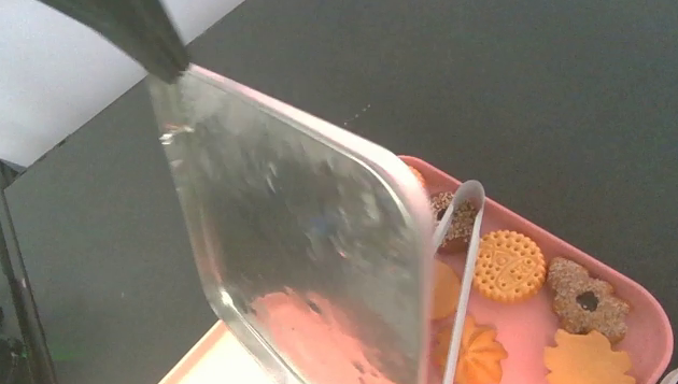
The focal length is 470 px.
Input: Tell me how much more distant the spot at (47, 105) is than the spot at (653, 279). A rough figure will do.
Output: 283 mm
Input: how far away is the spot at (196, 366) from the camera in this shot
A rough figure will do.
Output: 329 mm
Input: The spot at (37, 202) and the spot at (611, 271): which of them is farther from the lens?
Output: The spot at (37, 202)
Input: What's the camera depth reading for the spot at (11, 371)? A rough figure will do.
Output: 354 mm
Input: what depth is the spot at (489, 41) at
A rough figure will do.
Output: 417 mm
